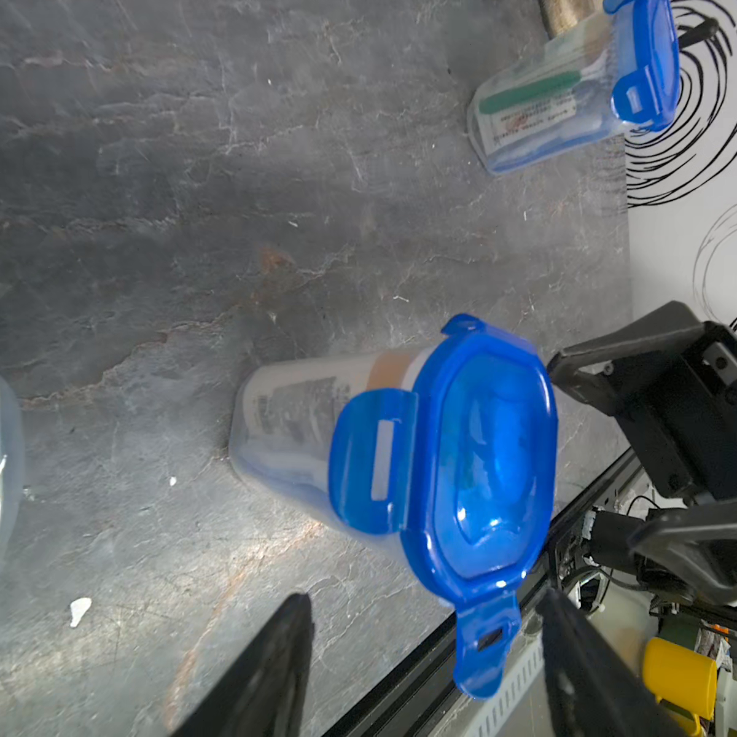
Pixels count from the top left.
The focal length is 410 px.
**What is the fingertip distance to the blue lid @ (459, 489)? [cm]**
Looks like 3.2 cm.

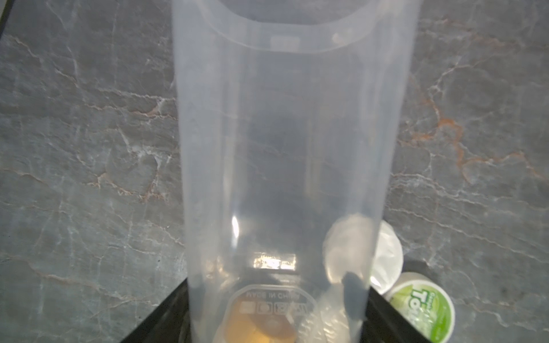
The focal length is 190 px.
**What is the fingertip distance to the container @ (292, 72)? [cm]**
Looks like 11.0 cm.

